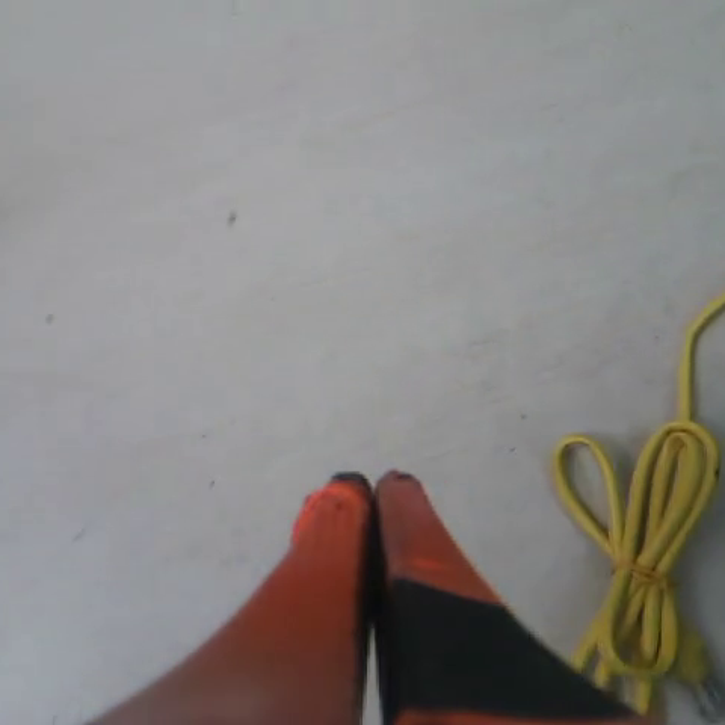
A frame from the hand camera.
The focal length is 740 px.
If the coil slid sideways at a constant speed, which way, right or left, would get it out of the photo sooner? Answer: right
To drag the coil toward the centre of the photo, which way should it be pulled, right or left? Answer: left
